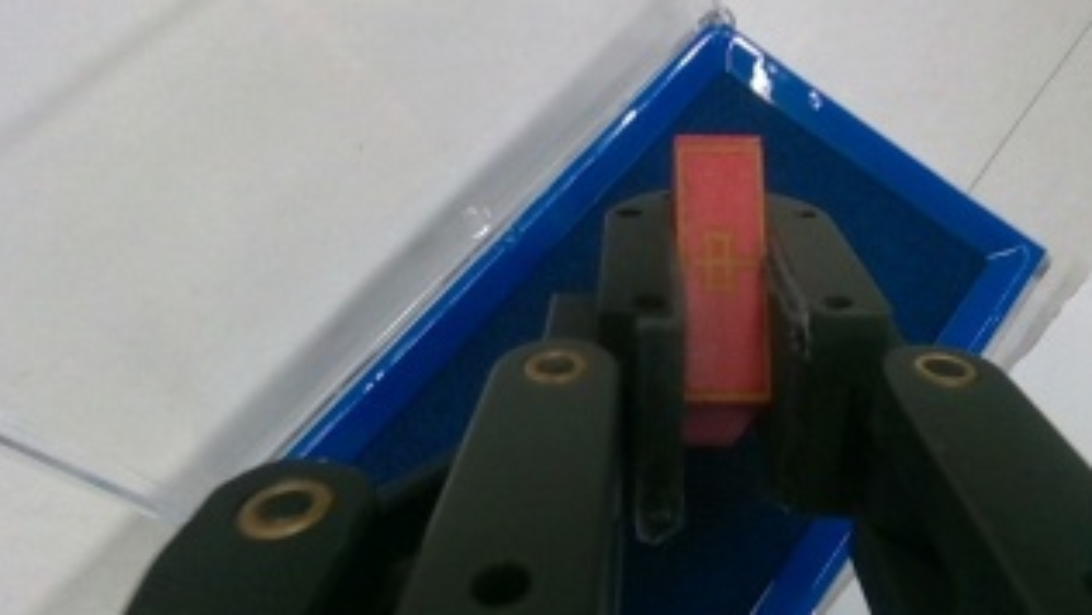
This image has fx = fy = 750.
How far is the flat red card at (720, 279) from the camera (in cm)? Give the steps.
Physical size ≈ 4.4 cm
Edges: (716, 135), (725, 442)
Size in the image = √((725 - 716)² + (442 - 135)²) = 307 px
Distance = focal length · physical size / size in the image = 750 · 4.4 / 307 = 10.7 cm
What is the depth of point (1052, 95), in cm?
18.0
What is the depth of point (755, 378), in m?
0.100
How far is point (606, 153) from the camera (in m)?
0.143
